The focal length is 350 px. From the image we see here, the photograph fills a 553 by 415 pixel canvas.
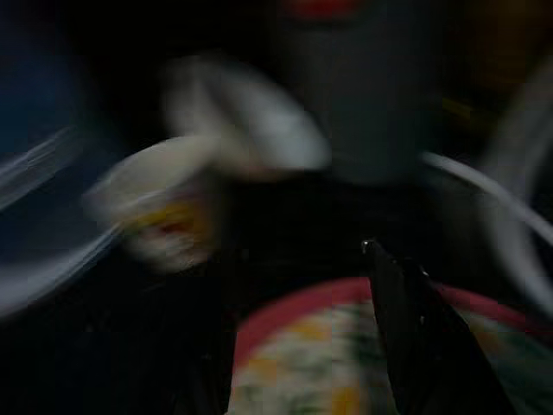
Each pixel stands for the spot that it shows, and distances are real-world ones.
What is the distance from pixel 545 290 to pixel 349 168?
167 millimetres

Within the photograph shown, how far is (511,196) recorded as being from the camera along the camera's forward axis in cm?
21.9

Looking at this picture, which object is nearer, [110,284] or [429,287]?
[429,287]

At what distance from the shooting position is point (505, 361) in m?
0.161

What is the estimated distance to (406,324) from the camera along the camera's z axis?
0.076 m

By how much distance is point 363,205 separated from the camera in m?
0.302

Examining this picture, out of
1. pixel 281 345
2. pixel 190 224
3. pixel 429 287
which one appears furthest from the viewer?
pixel 190 224

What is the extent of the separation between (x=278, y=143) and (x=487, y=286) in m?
0.240

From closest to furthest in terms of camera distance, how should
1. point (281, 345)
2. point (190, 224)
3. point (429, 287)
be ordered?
point (429, 287), point (281, 345), point (190, 224)

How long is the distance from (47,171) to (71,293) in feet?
0.372

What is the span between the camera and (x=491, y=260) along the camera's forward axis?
0.228 m

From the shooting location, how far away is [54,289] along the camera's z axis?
31.3cm

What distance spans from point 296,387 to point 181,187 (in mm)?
150

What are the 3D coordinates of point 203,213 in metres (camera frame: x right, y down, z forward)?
(-0.057, 0.011, 0.266)

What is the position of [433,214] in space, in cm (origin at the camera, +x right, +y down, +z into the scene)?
(12.3, 1.2, 27.5)

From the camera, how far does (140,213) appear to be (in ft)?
0.837

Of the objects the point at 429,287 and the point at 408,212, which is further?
the point at 408,212

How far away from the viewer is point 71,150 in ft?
1.002

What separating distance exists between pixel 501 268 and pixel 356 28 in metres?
0.181

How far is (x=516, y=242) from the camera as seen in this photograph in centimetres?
20.7

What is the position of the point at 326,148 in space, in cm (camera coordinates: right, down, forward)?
(4.4, -4.7, 32.1)

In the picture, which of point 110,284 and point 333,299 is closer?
point 333,299

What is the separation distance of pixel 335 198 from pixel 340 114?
0.256 ft
